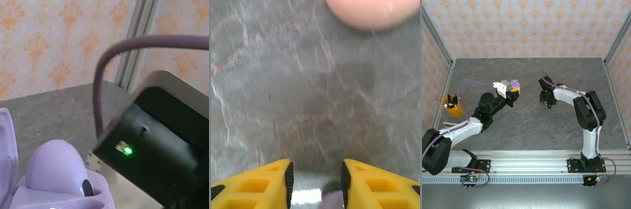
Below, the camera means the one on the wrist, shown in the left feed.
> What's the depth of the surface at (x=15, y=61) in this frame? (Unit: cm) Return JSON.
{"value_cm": 64.3}
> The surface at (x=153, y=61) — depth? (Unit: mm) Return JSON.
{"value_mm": 860}
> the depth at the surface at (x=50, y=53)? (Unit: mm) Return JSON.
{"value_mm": 702}
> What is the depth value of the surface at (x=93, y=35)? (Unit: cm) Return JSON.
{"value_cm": 77.3}
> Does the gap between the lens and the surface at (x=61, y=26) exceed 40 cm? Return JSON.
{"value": true}
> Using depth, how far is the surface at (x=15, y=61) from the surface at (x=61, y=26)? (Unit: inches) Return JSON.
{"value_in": 4.6}
